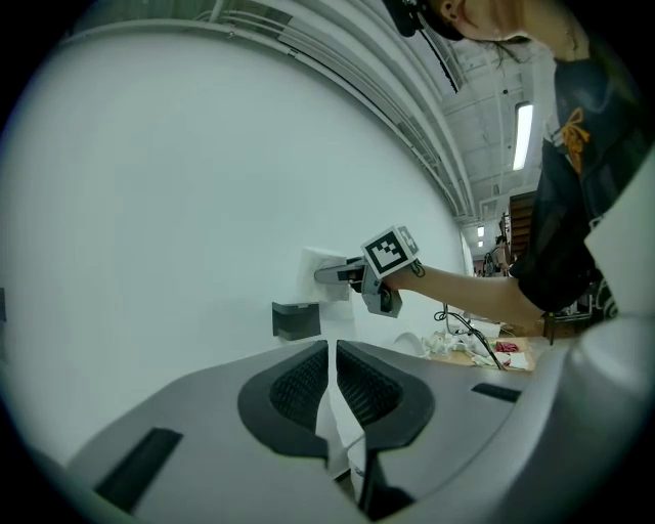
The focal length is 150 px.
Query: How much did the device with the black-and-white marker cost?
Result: I can't tell its price from the photo.
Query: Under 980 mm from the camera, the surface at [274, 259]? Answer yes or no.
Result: Yes
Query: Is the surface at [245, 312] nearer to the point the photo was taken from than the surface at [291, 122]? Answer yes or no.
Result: Yes
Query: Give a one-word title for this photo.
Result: Reaching
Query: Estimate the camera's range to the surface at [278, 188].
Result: 457 mm
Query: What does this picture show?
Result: A fisheye view past a gripper's dark ridged fingers shows a person in dark clothes reaching out with a hand-held device that has a black-and-white marker cube, in front of a plain white wall.
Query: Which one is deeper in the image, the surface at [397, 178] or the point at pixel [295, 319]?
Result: The surface at [397, 178]
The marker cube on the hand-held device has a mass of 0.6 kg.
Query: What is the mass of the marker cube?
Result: The marker cube's mass is 0.6 kg.
